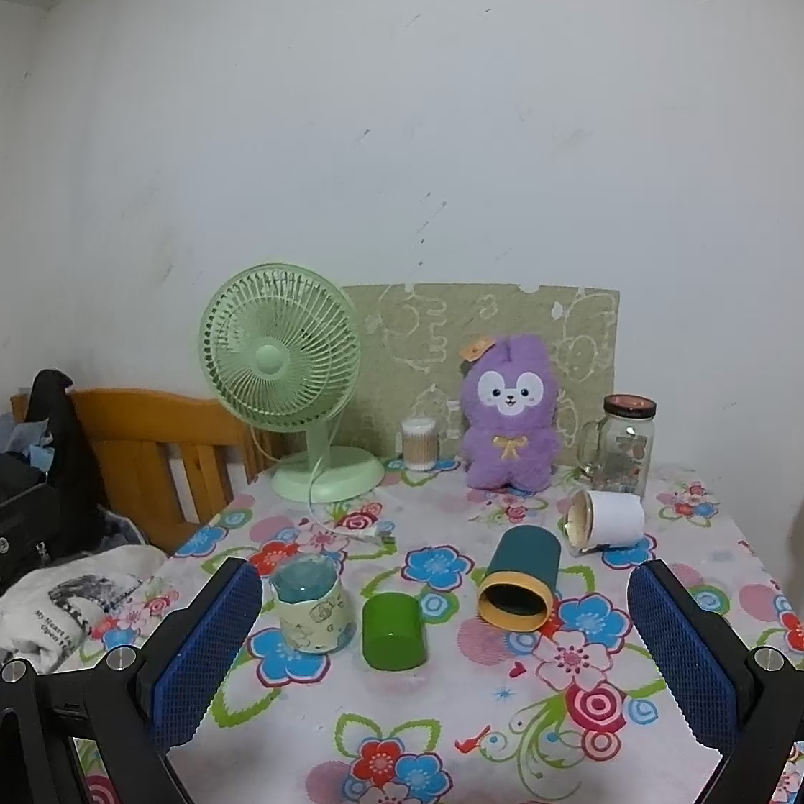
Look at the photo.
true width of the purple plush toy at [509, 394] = 12 cm
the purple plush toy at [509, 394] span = 21 cm
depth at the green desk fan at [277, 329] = 48 cm
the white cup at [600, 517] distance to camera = 44 cm
